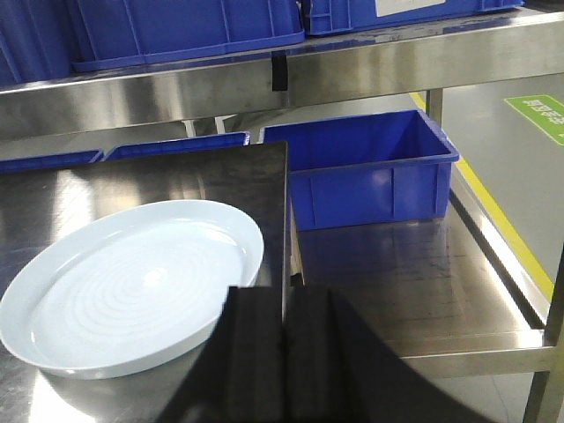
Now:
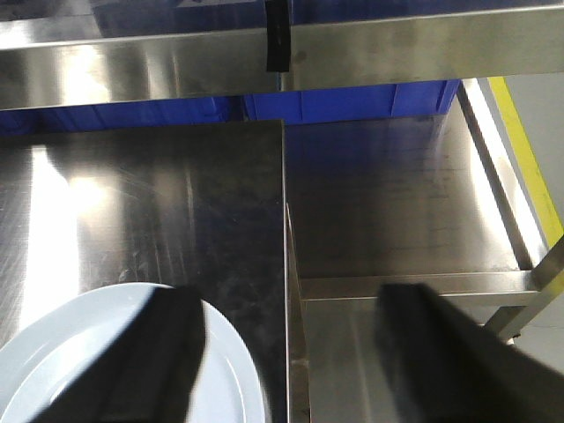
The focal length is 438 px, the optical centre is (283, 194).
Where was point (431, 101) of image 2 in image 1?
[427, 204]
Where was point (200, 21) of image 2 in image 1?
[228, 60]
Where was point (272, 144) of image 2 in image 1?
[278, 150]
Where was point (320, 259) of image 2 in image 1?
hidden
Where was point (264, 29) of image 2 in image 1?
[269, 59]
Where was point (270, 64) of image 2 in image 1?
[275, 85]
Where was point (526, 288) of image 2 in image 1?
[541, 345]
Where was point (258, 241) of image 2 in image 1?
[265, 191]
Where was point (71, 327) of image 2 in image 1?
[120, 233]
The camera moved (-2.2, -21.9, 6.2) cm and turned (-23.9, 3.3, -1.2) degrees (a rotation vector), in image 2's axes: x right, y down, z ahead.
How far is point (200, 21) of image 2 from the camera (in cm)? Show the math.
Match in image 1: (228, 60)
Lens distortion: small
Without the rotation = (228, 60) rotated by (23.9, -3.3, 1.2) degrees = (189, -191)
Parallax in y = -191 - 21 = -212 px
Pixels from centre = -191 - 194 = -385 px
Depth = (focal length * move down - pixels from centre * move ahead) / parallax = (438 * (-21.9) - (-385) * 6.2) / (-212) = (-9592.2 - (-2387)) / (-212) = -7205.2 / (-212) = 34.0 cm
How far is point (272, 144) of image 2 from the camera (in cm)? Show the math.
Match in image 1: (278, 150)
Lens distortion: small
Without the rotation = (278, 150) rotated by (23.9, -3.3, 1.2) degrees = (253, -56)
Parallax in y = -56 - 144 = -200 px
Pixels from centre = -56 - 194 = -250 px
Depth = (focal length * move down - pixels from centre * move ahead) / parallax = (438 * (-21.9) - (-250) * 6.2) / (-200) = (-9592.2 - (-1550)) / (-200) = -8042.2 / (-200) = 40.2 cm
